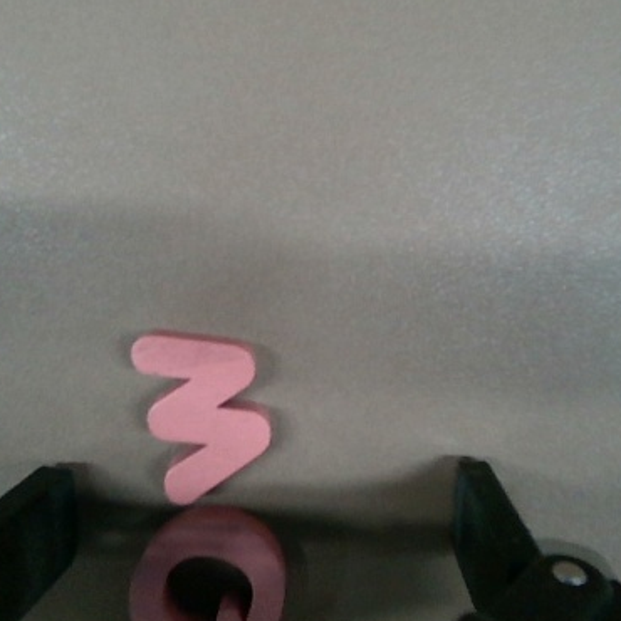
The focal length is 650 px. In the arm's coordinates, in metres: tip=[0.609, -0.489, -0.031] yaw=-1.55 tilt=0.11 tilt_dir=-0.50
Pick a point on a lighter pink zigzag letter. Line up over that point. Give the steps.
Lighter pink zigzag letter: pixel (202, 413)
Spot straight below the gripper: (261, 493)
Gap right in the image: about -0.011 m
Gap up in the image: about 0.027 m
Image right, in the arm's axes = (cos(yaw), sin(yaw)) = (cos(-1.55), sin(-1.55)) = (0.021, -1.000)
Image up, in the arm's axes = (-sin(yaw), cos(yaw)) = (1.000, 0.021)
Move = gap right * image right + gap up * image up = -0.011 * (0.021, -1.000) + 0.027 * (1.000, 0.021) = (0.027, 0.012) m
Goal = tip + move = (0.609, -0.489) + (0.027, 0.012) = (0.636, -0.477) m
Length of the move = sqrt(0.027^2 + 0.012^2) = 0.030 m
Lined up before moving (within 0.02 m)? 0.030 >= 0.02, so no
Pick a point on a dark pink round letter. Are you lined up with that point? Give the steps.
Dark pink round letter: pixel (210, 578)
Spot straight below the gripper: (261, 493)
Gap right in the image: about -0.011 m
Gap up in the image: about -0.010 m
Image right, in the arm's axes = (cos(yaw), sin(yaw)) = (cos(-1.55), sin(-1.55)) = (0.021, -1.000)
Image up, in the arm's axes = (-sin(yaw), cos(yaw)) = (1.000, 0.021)
Move = gap right * image right + gap up * image up = -0.011 * (0.021, -1.000) + (-0.010) * (1.000, 0.021) = (-0.010, 0.011) m
Goal = tip + move = (0.609, -0.489) + (-0.010, 0.011) = (0.599, -0.478) m
Length of the move = sqrt((-0.010)^2 + 0.011^2) = 0.015 m
Lined up (within 0.02 m)? 0.015 < 0.02, so yes
